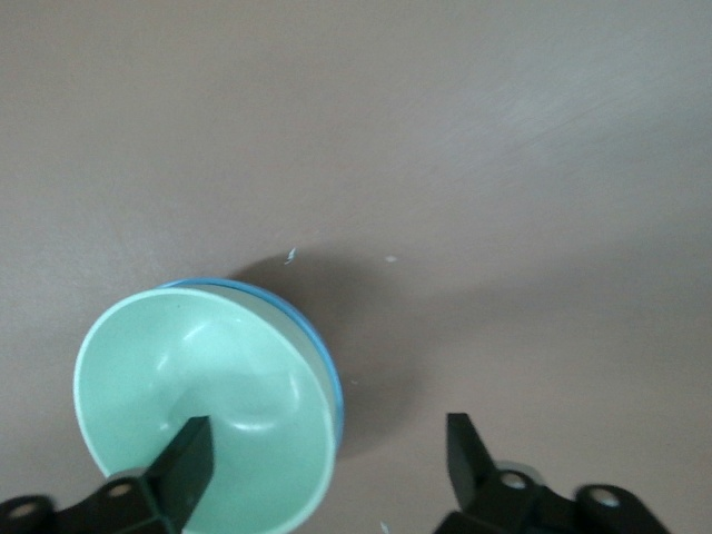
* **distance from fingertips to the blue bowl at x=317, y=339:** 6.0 centimeters
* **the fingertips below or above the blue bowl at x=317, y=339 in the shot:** below
